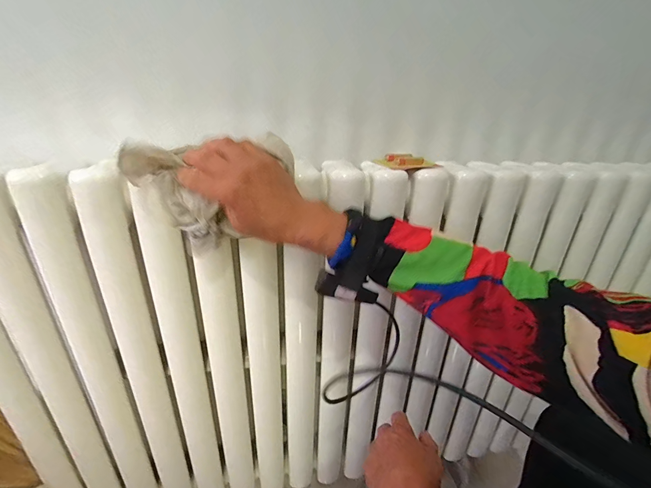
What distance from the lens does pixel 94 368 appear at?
0.447 metres

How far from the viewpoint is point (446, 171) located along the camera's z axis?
1.427ft

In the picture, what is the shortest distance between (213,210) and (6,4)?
0.343m

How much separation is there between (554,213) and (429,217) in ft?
0.825

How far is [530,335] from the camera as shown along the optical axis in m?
0.266

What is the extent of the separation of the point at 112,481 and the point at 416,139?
0.820m

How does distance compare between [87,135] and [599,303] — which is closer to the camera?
[599,303]

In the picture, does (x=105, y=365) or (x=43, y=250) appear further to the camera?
(x=105, y=365)

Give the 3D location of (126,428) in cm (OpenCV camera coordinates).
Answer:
(-33.2, 30.7, 51.1)

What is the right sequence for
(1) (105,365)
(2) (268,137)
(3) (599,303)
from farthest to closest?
(1) (105,365), (2) (268,137), (3) (599,303)

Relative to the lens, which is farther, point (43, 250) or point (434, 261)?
point (43, 250)

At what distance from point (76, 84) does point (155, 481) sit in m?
0.674

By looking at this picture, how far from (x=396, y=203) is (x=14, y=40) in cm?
50.3

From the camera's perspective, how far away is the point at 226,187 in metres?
0.309

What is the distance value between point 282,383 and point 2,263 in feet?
1.367

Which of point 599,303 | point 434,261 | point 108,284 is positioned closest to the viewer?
point 599,303

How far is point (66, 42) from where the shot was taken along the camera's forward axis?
379 mm

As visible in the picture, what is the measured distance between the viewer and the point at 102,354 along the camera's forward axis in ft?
1.460

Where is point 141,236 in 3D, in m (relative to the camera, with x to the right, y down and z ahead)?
(-0.228, -0.010, 0.381)

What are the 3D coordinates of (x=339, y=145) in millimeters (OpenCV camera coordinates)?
(21, -152, 477)

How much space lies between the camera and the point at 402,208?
1.406 feet

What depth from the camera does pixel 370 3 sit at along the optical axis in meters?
0.455

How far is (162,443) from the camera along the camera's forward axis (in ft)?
1.734
